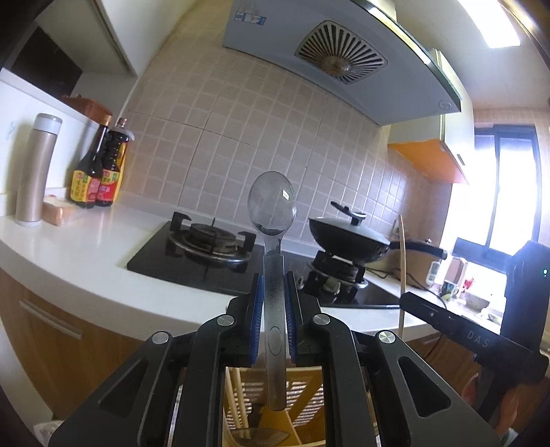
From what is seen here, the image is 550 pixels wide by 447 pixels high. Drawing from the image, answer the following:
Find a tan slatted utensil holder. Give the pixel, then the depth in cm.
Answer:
(303, 405), 15.9 cm

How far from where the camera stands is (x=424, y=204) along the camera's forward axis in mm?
1190

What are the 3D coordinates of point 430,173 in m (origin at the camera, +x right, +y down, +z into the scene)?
(1.009, -0.356, 1.063)

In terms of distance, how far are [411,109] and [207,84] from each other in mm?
876

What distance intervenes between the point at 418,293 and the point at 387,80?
928 mm

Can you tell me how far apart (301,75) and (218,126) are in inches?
17.72

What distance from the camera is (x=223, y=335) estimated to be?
0.236 ft

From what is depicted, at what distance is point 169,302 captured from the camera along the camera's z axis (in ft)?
0.77

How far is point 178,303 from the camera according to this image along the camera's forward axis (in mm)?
241

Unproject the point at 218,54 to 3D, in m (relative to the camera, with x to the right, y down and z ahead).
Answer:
(-0.239, -0.731, 0.645)

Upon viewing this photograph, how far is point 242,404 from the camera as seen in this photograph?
0.12m

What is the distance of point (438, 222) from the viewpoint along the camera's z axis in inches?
42.80

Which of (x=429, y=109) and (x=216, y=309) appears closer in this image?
(x=216, y=309)

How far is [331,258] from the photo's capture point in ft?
2.21

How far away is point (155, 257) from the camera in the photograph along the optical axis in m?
0.34

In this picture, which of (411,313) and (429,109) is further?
(429,109)

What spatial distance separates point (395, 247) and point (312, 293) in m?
0.28

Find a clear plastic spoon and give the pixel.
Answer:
(272, 202)

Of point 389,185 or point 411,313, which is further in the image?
point 389,185
